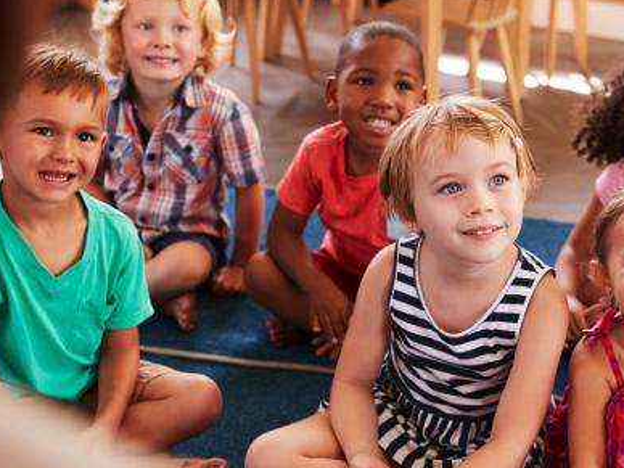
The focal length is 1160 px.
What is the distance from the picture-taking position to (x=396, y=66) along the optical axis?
2.06 m

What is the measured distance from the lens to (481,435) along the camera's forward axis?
5.24 feet

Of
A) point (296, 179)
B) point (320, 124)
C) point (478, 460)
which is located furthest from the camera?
point (320, 124)

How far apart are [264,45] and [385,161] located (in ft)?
8.55

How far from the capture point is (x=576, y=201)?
9.72 feet

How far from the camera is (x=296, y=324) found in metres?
2.16

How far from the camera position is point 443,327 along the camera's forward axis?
157 cm

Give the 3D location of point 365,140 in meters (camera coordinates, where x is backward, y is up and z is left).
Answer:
(-2.08, 0.17, -0.10)

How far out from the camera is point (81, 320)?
165 centimetres

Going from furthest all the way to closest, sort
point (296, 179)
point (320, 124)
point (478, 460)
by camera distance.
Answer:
point (320, 124), point (296, 179), point (478, 460)

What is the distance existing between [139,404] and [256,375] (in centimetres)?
37

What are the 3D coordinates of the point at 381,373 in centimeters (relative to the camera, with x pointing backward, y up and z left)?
(-174, -21, -10)

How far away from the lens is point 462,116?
153cm

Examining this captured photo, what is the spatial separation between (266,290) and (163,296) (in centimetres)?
21

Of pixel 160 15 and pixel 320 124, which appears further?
pixel 320 124

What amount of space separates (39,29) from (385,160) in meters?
1.35

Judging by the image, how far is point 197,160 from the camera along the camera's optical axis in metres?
2.30

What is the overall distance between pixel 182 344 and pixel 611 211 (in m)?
0.88

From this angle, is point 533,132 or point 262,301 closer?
point 262,301

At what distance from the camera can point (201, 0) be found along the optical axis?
7.49ft

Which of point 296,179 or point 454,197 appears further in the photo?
point 296,179

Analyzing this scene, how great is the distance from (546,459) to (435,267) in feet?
1.06

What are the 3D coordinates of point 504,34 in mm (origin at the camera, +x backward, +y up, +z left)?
(-3605, 620, -597)
